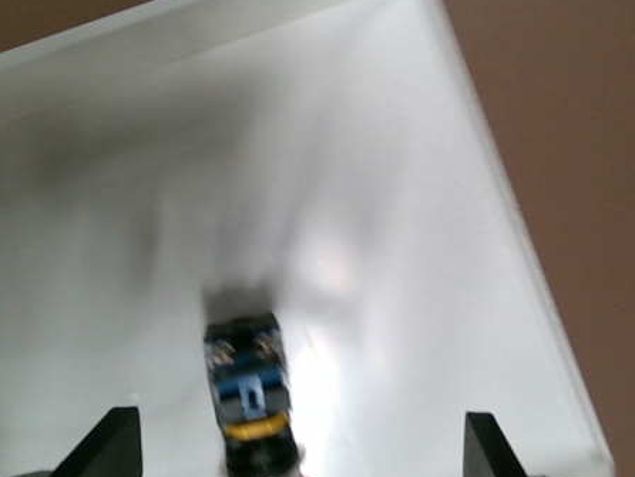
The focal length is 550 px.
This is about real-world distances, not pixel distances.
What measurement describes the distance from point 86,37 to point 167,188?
7.0 centimetres

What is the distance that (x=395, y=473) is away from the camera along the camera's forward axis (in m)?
0.255

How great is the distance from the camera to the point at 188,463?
0.247 m

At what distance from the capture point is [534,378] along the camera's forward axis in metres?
0.262

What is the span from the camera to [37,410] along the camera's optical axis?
0.792 feet

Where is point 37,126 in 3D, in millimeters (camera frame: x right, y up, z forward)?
(-118, 48, 237)

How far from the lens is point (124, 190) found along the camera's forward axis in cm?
24.2

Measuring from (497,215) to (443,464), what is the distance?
4.72 inches

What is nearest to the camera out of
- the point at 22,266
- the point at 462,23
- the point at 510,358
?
the point at 22,266

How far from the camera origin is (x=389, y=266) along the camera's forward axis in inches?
9.97

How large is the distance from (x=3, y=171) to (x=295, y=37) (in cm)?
13.8

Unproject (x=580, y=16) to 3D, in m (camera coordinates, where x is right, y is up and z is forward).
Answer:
(0.194, 0.165, 0.392)

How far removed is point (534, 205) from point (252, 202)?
0.787 feet

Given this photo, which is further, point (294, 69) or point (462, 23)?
point (462, 23)

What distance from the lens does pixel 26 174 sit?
23.8cm

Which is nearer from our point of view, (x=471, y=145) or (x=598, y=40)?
(x=471, y=145)

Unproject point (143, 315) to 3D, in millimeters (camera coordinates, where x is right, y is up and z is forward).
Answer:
(-76, -33, 244)

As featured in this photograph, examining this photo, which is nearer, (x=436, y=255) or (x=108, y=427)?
(x=108, y=427)

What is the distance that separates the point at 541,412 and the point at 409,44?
18.7 centimetres

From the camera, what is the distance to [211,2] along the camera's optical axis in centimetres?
20.5

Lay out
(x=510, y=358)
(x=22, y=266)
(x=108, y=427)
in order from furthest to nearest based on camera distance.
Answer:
(x=510, y=358)
(x=22, y=266)
(x=108, y=427)

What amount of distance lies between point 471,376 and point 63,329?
184mm

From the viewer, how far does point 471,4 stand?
1.267 feet
